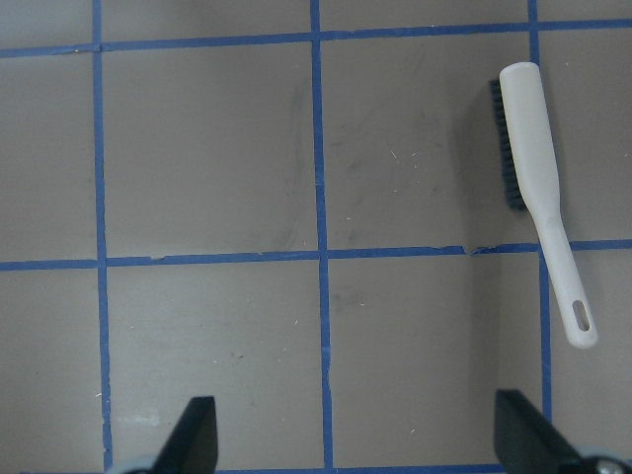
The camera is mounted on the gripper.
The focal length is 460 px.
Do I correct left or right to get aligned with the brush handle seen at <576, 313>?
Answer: Right
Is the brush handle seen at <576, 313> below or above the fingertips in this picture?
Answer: Above
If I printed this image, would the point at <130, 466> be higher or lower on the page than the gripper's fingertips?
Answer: Lower
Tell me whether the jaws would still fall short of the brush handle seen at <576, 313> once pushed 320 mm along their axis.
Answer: No
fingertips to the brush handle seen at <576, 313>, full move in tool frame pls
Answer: 218 mm right, 35 mm down, 251 mm forward
